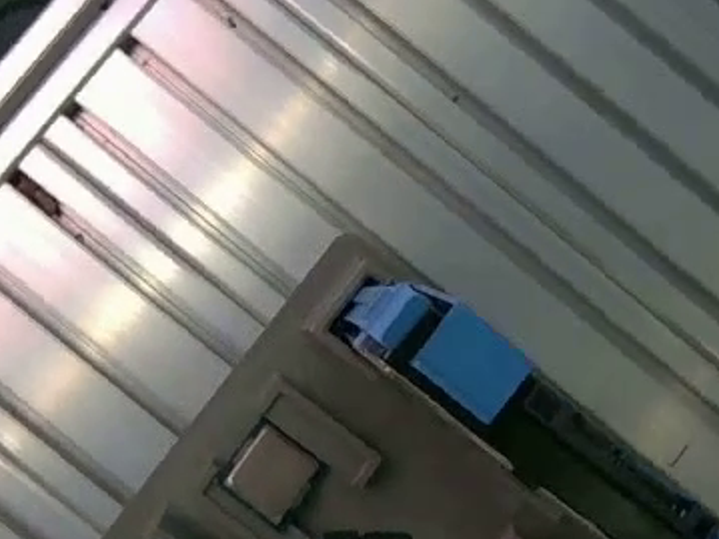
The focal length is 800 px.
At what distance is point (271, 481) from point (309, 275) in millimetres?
92

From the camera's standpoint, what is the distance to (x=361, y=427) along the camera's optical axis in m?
0.356

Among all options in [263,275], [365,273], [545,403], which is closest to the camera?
[545,403]

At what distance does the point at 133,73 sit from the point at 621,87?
228mm

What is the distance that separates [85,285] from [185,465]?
9.3cm

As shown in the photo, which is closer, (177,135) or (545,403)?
(545,403)

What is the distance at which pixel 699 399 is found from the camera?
382 millimetres

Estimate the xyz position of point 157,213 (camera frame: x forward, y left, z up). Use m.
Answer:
(0.359, 0.093, 0.026)

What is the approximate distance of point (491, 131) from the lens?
0.377 meters

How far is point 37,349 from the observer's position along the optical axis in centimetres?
35.2

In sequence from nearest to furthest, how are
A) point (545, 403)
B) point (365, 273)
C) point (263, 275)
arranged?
1. point (545, 403)
2. point (365, 273)
3. point (263, 275)

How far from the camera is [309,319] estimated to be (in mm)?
353

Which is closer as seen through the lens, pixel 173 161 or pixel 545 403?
pixel 545 403

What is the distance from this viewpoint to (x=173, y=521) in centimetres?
34.0

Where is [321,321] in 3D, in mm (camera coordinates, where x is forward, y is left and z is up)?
(322, 16, -21)

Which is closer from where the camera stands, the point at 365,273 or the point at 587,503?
the point at 587,503

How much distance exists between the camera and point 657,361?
0.380 m

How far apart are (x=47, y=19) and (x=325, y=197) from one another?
15.2cm

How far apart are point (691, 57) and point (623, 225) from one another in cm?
8.7

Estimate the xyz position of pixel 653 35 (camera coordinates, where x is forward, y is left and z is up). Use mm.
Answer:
(383, -139, 111)

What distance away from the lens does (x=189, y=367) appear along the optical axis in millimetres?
358

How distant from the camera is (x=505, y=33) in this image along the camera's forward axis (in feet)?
1.238

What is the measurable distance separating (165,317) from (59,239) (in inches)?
2.36
